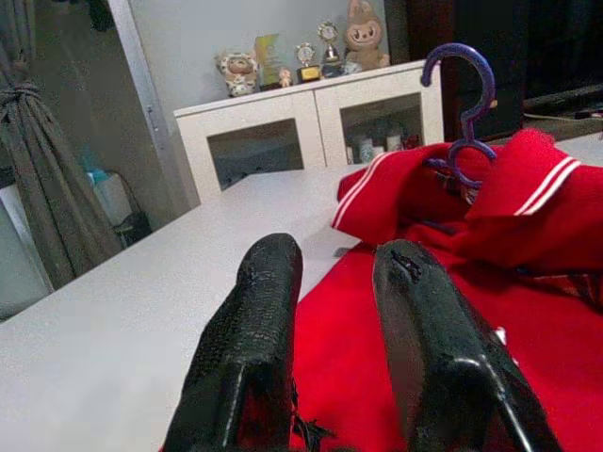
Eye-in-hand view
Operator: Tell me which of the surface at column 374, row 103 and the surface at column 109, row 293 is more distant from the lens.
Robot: surface at column 374, row 103
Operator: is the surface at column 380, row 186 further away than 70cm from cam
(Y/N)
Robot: N
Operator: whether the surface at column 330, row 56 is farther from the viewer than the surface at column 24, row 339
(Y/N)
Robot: Y
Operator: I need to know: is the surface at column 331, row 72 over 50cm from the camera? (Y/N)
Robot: Y
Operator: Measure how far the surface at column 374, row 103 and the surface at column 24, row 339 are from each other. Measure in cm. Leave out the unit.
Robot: 94.0
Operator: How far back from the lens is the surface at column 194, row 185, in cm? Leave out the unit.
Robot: 103.2
